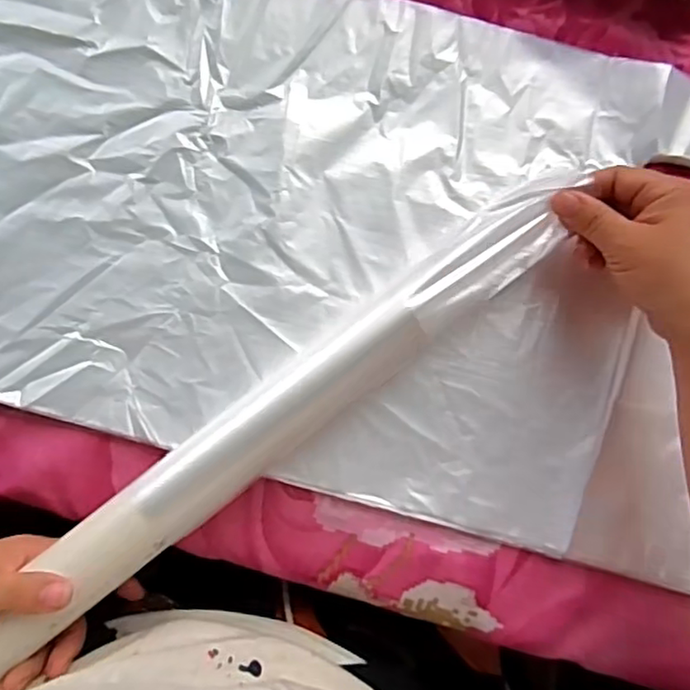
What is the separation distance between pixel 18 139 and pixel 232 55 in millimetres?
142

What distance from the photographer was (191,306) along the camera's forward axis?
1.196 ft

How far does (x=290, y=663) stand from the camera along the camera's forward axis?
0.34 metres

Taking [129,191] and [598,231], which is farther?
[129,191]

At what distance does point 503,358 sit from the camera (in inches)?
14.85

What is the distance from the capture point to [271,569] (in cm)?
37.2

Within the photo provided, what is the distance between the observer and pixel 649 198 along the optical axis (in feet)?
1.07

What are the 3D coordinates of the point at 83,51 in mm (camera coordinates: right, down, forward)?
(-164, -185, 368)

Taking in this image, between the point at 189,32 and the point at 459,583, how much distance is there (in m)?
0.38

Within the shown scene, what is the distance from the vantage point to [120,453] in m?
0.36

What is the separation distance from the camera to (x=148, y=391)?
0.36 meters

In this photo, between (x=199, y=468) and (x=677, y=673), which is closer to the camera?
(x=199, y=468)

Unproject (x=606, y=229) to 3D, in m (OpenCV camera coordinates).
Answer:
(0.140, -0.064, 0.330)

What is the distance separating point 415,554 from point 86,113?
0.34 meters

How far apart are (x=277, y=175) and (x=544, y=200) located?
15.9 cm

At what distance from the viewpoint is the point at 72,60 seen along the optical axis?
1.204 feet

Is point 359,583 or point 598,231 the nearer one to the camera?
point 598,231

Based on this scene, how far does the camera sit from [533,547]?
0.37 meters

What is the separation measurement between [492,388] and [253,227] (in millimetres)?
175

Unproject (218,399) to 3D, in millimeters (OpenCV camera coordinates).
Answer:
(-76, 31, 361)

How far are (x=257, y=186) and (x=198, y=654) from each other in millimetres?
260
